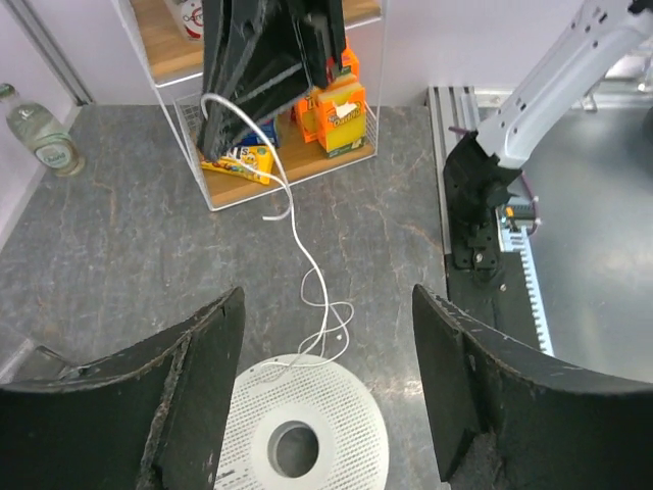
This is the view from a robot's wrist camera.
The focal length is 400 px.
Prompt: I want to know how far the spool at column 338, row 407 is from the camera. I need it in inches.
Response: The depth is 17.1 in.

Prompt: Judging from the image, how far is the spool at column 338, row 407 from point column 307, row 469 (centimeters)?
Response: Looks like 9.5 cm.

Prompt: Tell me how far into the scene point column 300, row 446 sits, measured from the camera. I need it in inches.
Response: Close to 18.8 in.

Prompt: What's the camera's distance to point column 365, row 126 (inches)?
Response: I'd say 26.4 in.

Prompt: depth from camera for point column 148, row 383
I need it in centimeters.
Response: About 7.2 cm from the camera.

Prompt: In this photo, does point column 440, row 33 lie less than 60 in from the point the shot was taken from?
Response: yes

